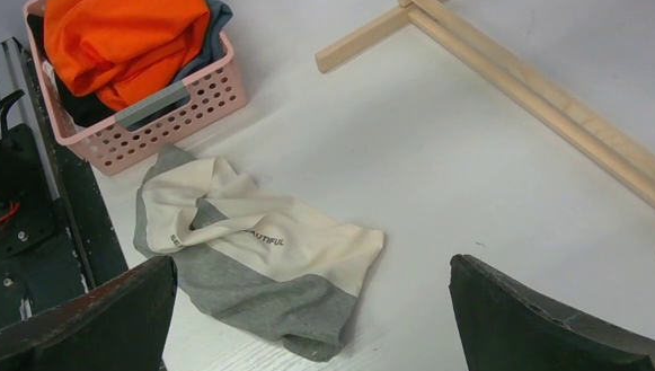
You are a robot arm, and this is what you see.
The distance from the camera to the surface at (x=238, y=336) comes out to 445mm.
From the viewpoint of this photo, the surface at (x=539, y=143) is 501mm away.
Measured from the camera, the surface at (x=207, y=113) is 573mm away.
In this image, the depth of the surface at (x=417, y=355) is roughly 409mm.
